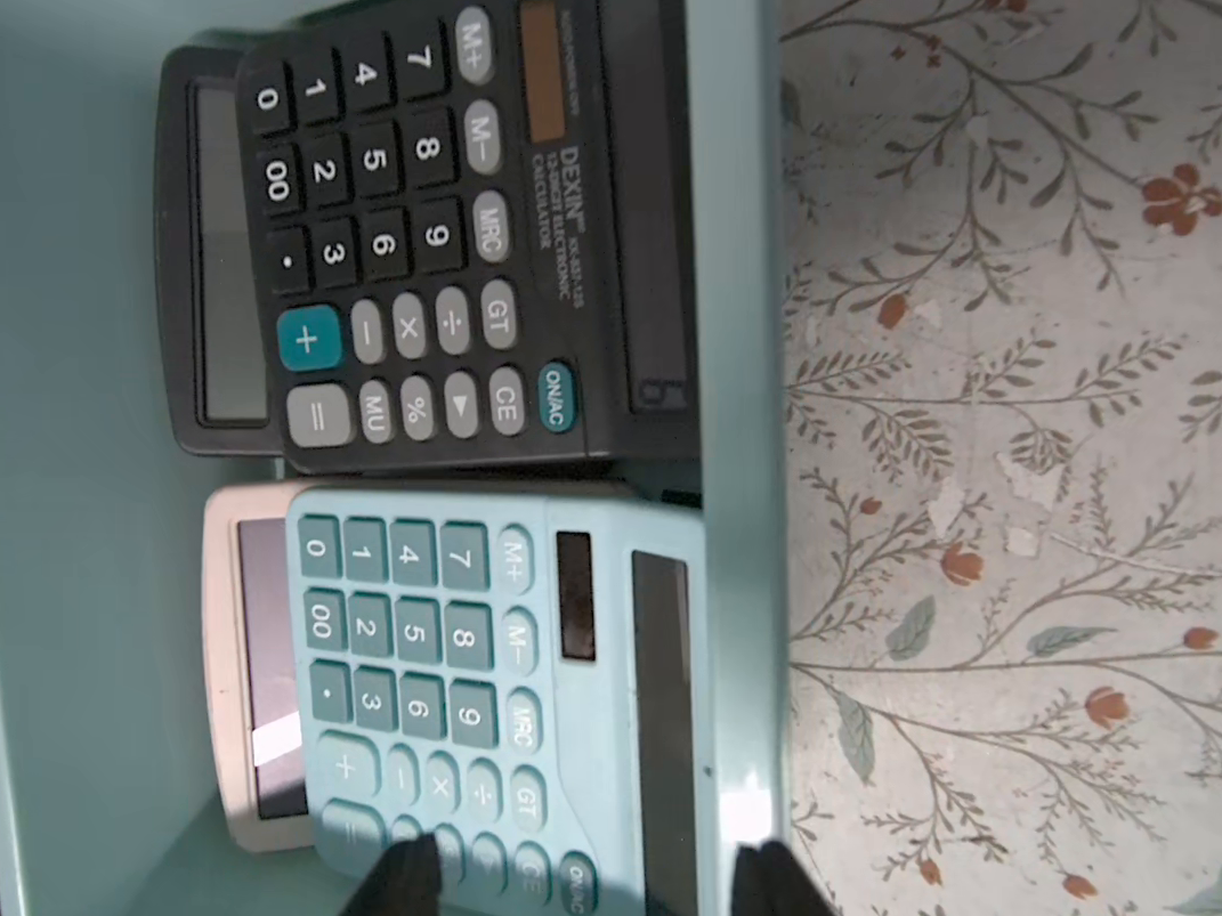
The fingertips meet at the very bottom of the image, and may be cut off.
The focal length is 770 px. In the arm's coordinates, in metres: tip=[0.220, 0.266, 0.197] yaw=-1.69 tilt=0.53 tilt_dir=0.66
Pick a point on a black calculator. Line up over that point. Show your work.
Black calculator: at (425, 236)
Spot straight below the gripper: (700, 717)
Gap right in the image: about -0.094 m
Gap up in the image: about 0.094 m
Image right, in the arm's axes = (cos(yaw), sin(yaw)) = (cos(-1.69), sin(-1.69)) = (-0.119, -0.993)
Image up, in the arm's axes = (-sin(yaw), cos(yaw)) = (0.993, -0.119)
Move = gap right * image right + gap up * image up = -0.094 * (-0.119, -0.993) + 0.094 * (0.993, -0.119) = (0.105, 0.082) m
Goal = tip + move = (0.220, 0.266) + (0.105, 0.082) = (0.325, 0.348) m
Length of the move = sqrt(0.105^2 + 0.082^2) = 0.133 m
Lined up already (within 0.02 m)? 0.133 >= 0.02, so no
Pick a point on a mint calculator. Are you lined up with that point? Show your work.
Mint calculator: at (501, 631)
Spot straight below the gripper: (700, 717)
Gap right in the image: about -0.072 m
Gap up in the image: about -0.011 m (measured in the arm's xy plane; from this camera angle, the point appears above the landing spot)
Image right, in the arm's axes = (cos(yaw), sin(yaw)) = (cos(-1.69), sin(-1.69)) = (-0.119, -0.993)
Image up, in the arm's axes = (-sin(yaw), cos(yaw)) = (0.993, -0.119)
Move = gap right * image right + gap up * image up = -0.072 * (-0.119, -0.993) + (-0.011) * (0.993, -0.119) = (-0.002, 0.073) m
Goal = tip + move = (0.220, 0.266) + (-0.002, 0.073) = (0.218, 0.339) m
Length of the move = sqrt((-0.002)^2 + 0.073^2) = 0.073 m
Lined up (within 0.02 m)? 0.073 >= 0.02, so no
